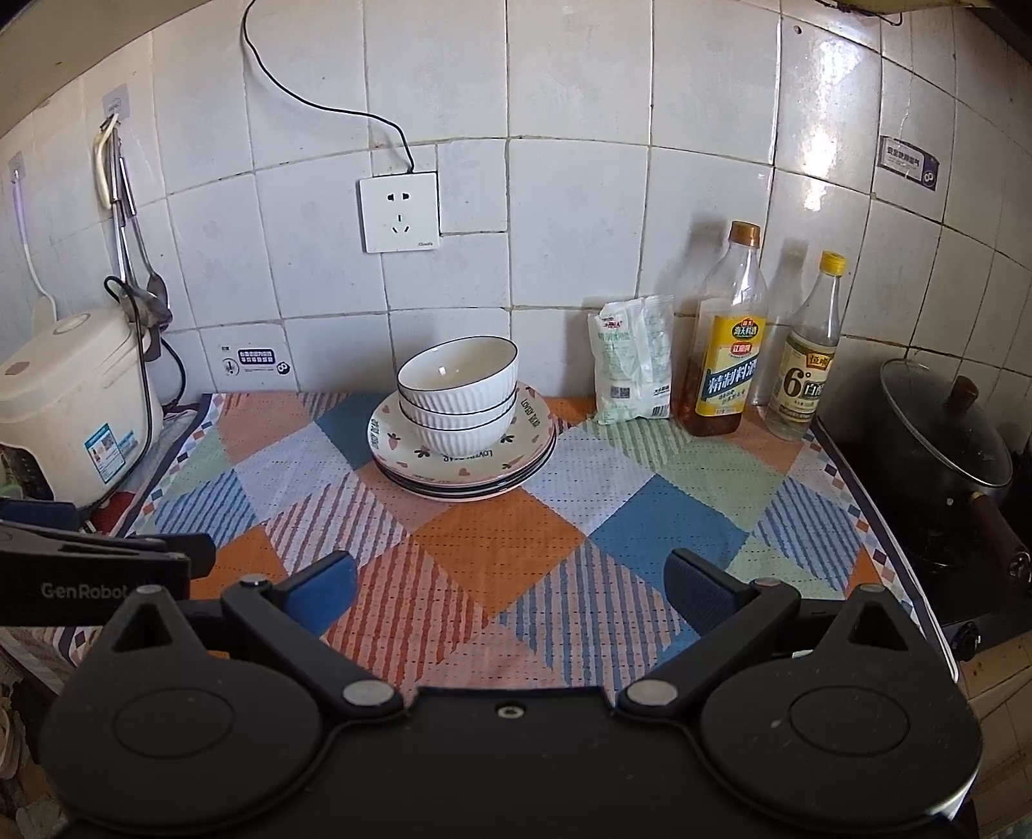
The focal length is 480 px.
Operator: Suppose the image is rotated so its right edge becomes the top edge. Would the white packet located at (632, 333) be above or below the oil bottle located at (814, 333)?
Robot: below
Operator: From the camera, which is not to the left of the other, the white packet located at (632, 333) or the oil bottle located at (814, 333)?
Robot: the oil bottle
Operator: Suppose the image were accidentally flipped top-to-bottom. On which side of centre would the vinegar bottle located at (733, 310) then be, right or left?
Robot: right
